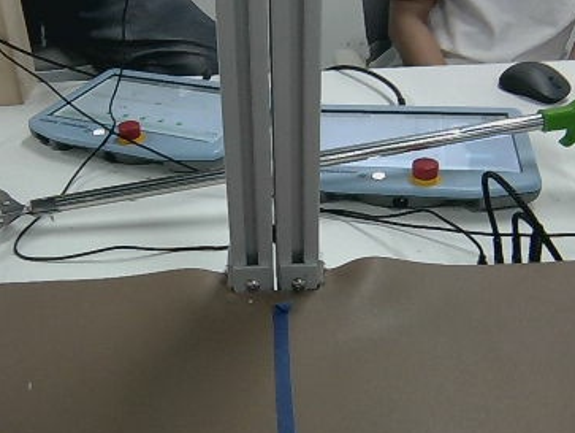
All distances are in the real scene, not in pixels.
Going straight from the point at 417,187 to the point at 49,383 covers 47.5 cm.
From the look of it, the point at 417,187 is 80.4 cm from the camera.
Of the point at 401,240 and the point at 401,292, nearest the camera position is the point at 401,292.
